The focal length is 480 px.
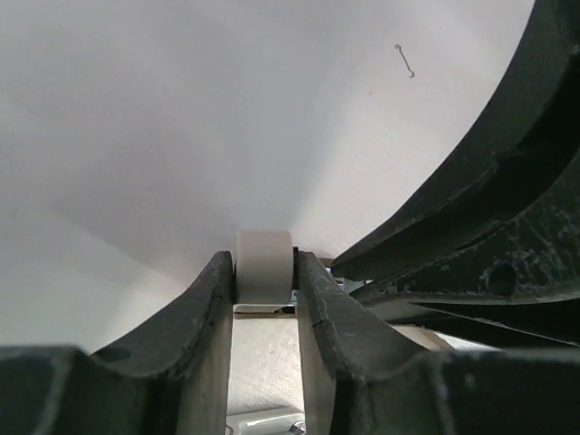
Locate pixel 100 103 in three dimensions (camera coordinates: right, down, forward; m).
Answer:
(-0.075, -0.045, 0.186)

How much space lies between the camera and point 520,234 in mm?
102

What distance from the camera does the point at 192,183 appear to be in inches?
7.83

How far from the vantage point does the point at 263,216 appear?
0.697 feet

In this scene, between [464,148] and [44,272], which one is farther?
[44,272]

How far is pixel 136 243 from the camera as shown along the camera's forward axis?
0.184 meters

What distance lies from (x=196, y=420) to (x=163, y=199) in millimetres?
140

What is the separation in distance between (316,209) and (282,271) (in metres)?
0.102

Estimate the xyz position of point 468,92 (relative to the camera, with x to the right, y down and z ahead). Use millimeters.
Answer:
(109, -76, 294)

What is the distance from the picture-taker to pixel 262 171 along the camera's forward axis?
0.216 m

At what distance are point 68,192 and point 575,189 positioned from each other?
0.160 m

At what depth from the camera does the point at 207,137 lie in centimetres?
20.6

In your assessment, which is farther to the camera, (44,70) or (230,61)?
(230,61)

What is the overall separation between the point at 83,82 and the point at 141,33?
0.034 meters

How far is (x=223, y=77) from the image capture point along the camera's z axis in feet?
0.702

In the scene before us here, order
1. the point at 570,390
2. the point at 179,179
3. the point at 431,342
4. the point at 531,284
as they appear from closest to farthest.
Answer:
the point at 570,390, the point at 531,284, the point at 179,179, the point at 431,342

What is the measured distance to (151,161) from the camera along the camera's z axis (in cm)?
19.2

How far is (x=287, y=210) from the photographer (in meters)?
0.219

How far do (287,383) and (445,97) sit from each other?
18.6cm

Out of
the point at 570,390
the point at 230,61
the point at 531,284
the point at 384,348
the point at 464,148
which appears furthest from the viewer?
the point at 230,61

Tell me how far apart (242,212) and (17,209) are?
87mm

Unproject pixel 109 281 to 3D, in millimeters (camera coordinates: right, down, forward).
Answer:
(-68, 24, 177)

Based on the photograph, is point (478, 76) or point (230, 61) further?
point (478, 76)
